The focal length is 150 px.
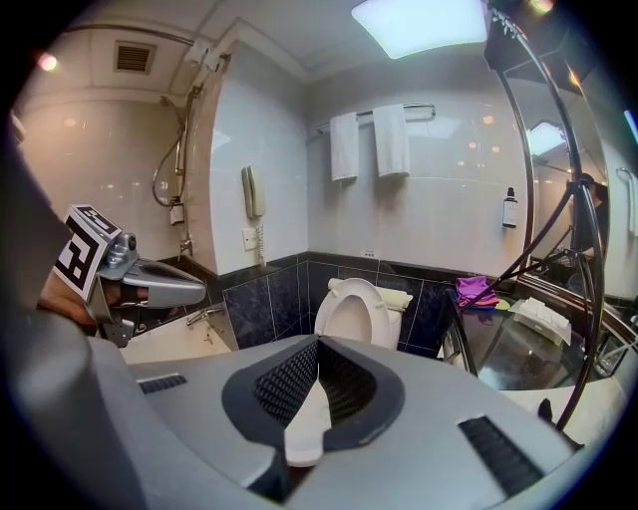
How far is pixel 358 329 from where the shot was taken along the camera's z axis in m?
0.641

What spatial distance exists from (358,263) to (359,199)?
0.342 metres

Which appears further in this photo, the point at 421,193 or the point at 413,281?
the point at 413,281

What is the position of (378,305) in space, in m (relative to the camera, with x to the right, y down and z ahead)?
(0.243, 0.182, 0.590)

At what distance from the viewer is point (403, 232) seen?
2.148ft

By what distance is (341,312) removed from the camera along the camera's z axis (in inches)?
27.09

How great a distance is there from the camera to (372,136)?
1.994ft

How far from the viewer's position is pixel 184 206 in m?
0.680

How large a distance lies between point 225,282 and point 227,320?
7.26 inches

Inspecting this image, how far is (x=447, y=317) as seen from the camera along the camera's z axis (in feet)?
1.675

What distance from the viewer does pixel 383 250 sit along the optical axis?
0.727m

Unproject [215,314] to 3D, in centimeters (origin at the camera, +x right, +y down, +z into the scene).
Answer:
(-56.4, 28.6, 69.8)

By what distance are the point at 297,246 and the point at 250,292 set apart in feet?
1.261

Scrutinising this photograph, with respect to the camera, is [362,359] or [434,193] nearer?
[362,359]

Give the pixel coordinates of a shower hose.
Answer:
(154,184)

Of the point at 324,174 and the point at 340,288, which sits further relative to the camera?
the point at 324,174

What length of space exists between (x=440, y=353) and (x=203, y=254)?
1057 mm

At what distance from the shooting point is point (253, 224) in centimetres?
62.8
